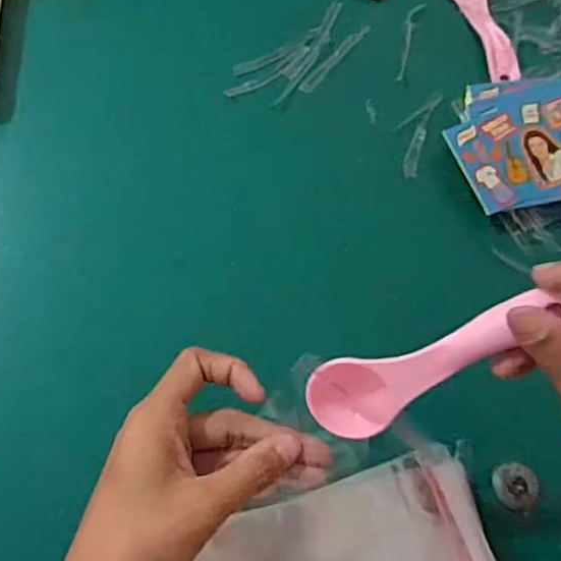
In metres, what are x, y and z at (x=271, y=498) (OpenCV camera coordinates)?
(-0.006, 0.102, 0.312)

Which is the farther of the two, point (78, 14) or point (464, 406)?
point (78, 14)

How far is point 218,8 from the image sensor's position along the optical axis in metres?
0.440

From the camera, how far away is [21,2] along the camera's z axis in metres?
0.421

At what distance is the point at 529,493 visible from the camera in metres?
0.369

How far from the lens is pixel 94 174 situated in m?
0.469

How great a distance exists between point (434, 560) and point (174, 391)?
0.166 m

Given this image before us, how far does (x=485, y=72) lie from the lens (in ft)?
1.489

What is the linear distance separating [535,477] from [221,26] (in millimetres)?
337

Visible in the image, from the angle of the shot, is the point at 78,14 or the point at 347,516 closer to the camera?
the point at 347,516

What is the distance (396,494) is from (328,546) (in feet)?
0.149

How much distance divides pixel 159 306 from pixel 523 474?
0.881 ft

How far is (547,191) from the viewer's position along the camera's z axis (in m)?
0.414

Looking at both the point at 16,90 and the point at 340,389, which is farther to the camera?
the point at 16,90

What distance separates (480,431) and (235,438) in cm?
14.9

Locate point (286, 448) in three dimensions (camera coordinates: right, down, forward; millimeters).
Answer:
(1, 74, 292)

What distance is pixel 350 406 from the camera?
0.939ft

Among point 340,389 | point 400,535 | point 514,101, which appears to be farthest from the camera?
point 514,101

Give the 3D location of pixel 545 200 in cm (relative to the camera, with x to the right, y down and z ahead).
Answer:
(15.7, -4.9, 41.5)

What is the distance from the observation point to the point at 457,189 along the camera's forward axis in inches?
16.52

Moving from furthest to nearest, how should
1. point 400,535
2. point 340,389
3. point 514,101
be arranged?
point 514,101, point 400,535, point 340,389

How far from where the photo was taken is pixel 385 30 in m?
0.458

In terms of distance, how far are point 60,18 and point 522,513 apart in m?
0.414
